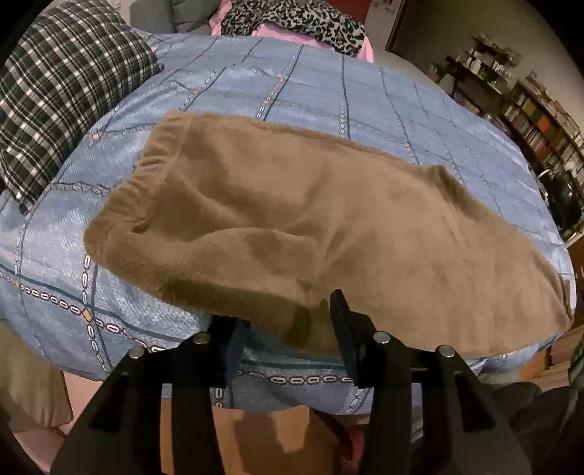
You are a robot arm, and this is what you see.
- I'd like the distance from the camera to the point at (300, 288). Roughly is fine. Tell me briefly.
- Somewhere near 14 centimetres.
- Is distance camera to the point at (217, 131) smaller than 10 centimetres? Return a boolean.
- false
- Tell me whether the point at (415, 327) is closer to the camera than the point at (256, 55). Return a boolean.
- true
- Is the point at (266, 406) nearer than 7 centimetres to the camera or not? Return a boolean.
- false
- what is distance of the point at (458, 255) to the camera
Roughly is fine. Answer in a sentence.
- That's 21 centimetres.
